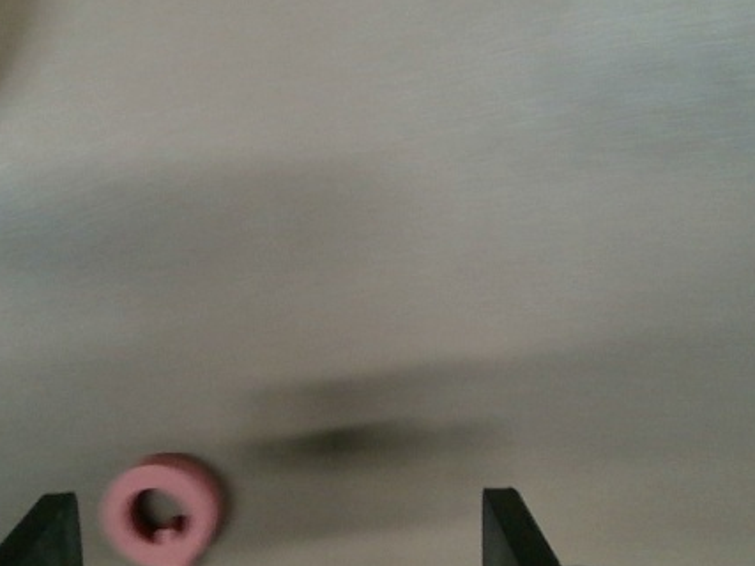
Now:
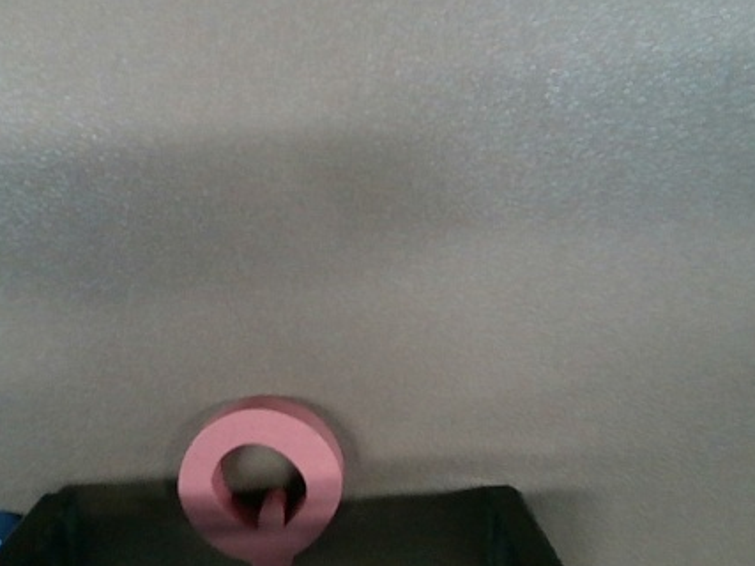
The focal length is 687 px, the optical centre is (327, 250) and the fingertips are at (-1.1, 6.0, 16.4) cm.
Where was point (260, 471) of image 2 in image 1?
[162, 505]
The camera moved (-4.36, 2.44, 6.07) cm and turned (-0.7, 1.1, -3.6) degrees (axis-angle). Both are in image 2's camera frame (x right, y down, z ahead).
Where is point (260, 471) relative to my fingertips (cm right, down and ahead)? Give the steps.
Match in image 1: (162, 505)
Lens distortion: small
Corrected for the turn = (162, 505) rotated by (0.7, -1.1, 3.6) degrees = (133, 485)
Parallax in x = 133 - 260 = -127 px
Pixels from centre = 133 - 327 = -194 px
Depth = (focal length * move right - pixels from centre * move ahead) / parallax = (687 * (-4.36) - (-194) * 6.07) / (-127) = (-2995.32 - (-1177.58)) / (-127) = -1817.74 / (-127) = 14.3 cm
Right of the camera = (x - centre x) * depth / focal length = (260 - 327) * 14.3 / 687 = -1.4 cm
Down from the camera = (y - centre y) * depth / focal length = (471 - 250) * 14.3 / 687 = 4.6 cm
From the fingertips = (right, down, depth) - fingertips = (-1.4, 4.6, 14.3) - (-1.1, 6.0, 16.4) = (-0.3, -1.4, -2.1) cm
Between the fingers? maybe
